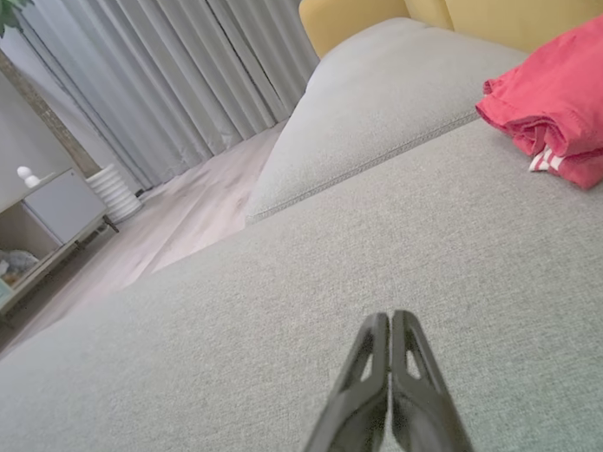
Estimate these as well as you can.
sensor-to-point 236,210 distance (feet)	7.1
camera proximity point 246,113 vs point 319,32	point 319,32
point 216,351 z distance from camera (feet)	0.9
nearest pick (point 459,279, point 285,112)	point 459,279
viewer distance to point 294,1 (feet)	11.2
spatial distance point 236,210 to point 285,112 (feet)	5.9
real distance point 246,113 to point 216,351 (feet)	11.9
